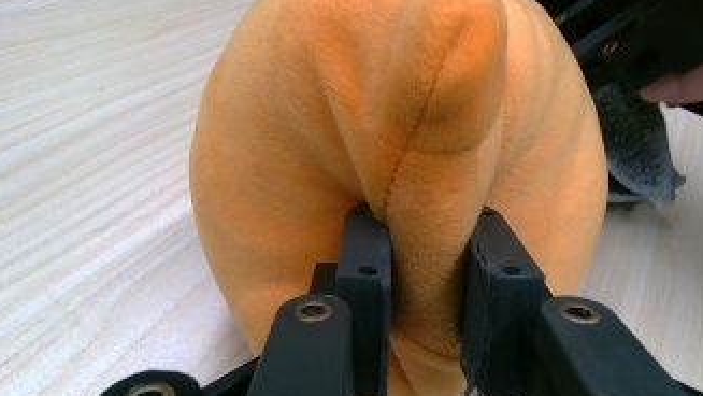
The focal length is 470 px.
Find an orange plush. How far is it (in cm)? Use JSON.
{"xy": [398, 121], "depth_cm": 7.9}
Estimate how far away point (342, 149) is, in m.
0.090
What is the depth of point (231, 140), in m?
0.097
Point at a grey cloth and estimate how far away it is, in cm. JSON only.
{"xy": [630, 143], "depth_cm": 22.1}
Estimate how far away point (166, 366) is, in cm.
14.7
